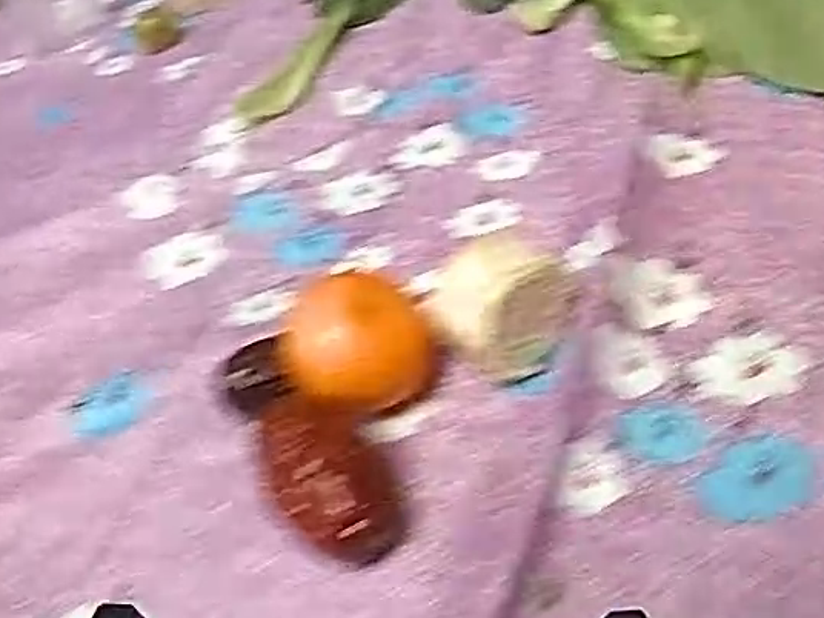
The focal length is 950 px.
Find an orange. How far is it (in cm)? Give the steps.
Location: (358, 343)
Endpoints: (287, 320), (435, 364)
Span in the image = √((435 - 287)² + (364 - 320)²) = 154 px
True span ≈ 3.8 cm
Distance = focal length × true span / span in the image = 950 × 3.8 / 154 = 23.4 cm
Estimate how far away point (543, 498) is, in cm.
21.0
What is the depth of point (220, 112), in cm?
38.9
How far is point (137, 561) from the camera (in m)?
0.232
